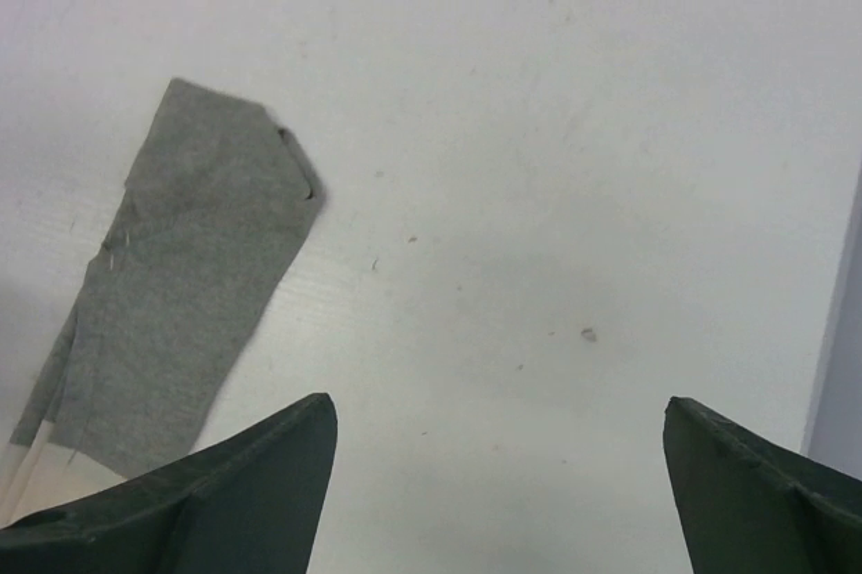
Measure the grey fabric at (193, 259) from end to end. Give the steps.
True span ≈ 22.5 cm
Edge pixels: (102, 464), (262, 106)
Apparent span = √((262 - 102)² + (464 - 106)²) = 392 px
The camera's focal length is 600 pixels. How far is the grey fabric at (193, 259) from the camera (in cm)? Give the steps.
Distance = focal length · true span / apparent span = 600 · 22.5 / 392 = 34.4 cm
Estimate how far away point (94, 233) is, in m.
0.336
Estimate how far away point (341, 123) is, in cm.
37.4
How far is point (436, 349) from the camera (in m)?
0.379
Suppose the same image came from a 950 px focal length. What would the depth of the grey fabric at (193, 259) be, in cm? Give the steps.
Distance = focal length · true span / apparent span = 950 · 22.5 / 392 = 54.5 cm
